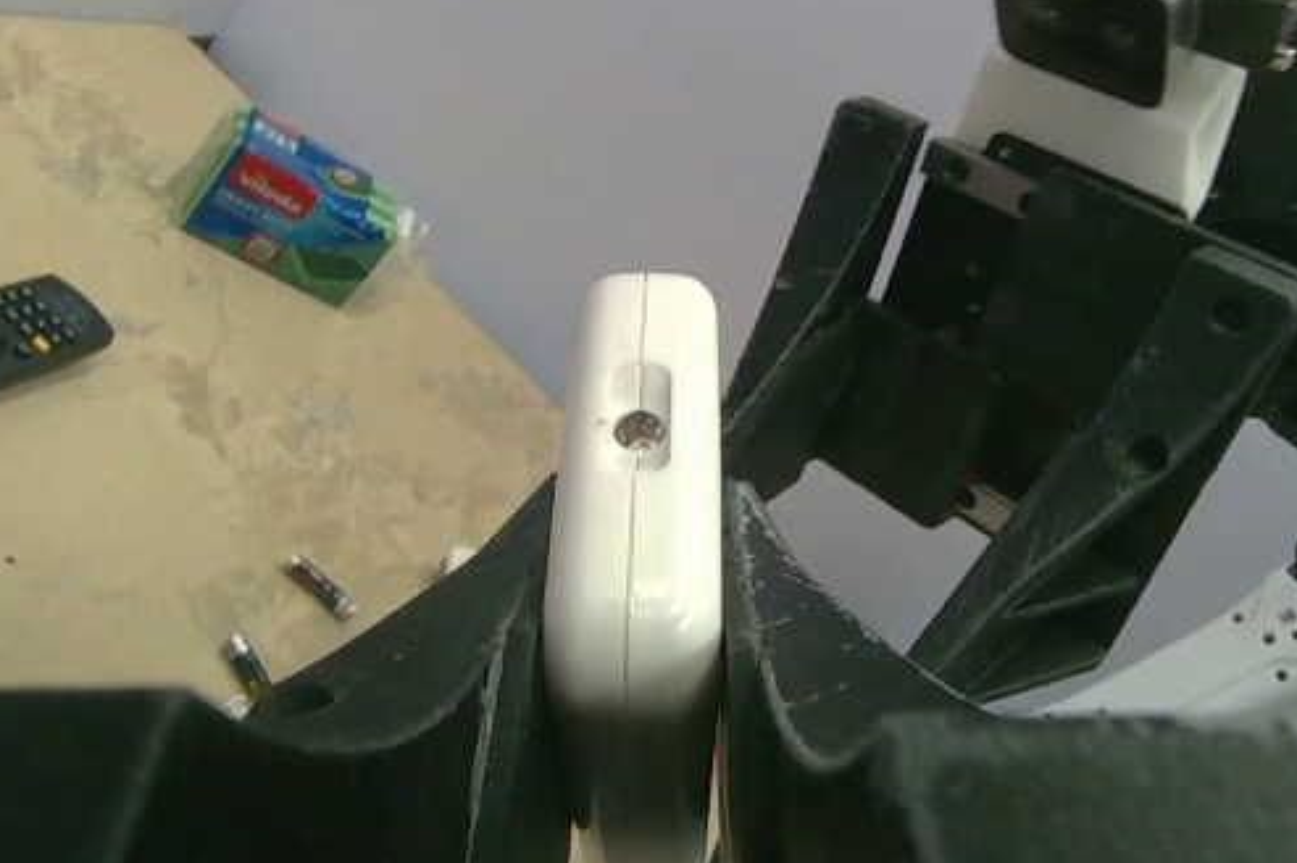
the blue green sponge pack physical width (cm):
9
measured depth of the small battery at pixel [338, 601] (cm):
52
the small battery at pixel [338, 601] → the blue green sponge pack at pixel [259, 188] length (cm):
28
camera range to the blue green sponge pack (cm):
64
